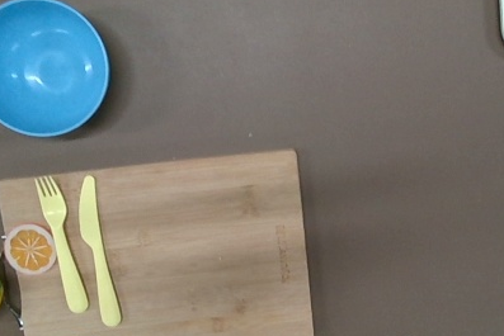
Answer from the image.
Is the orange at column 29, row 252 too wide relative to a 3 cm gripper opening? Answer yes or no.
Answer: Yes
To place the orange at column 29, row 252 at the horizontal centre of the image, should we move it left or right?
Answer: Right
